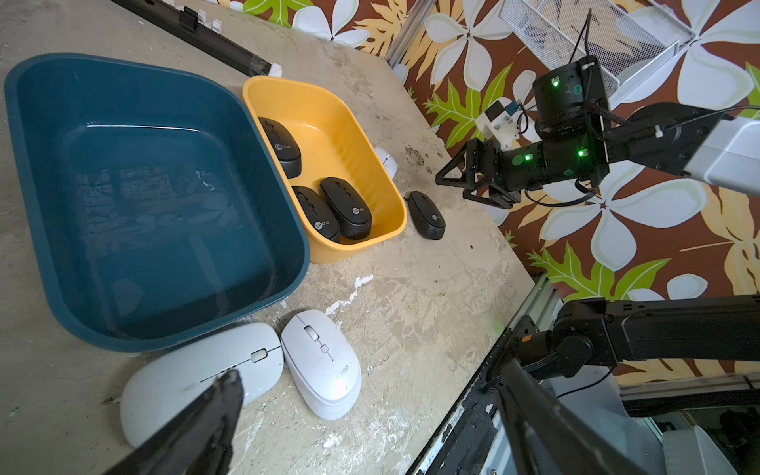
Which way must the camera pan, left or right, for the white mouse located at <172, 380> to leave the frame without ever passing the middle? Answer: Right.
Is there more horizontal room between the white mouse and the right edge of the photo than between it and the left edge? Answer: Yes.
Which vertical edge of the frame is the closest one to the blue bin located at <170, 238>, left or right? Answer: Left.
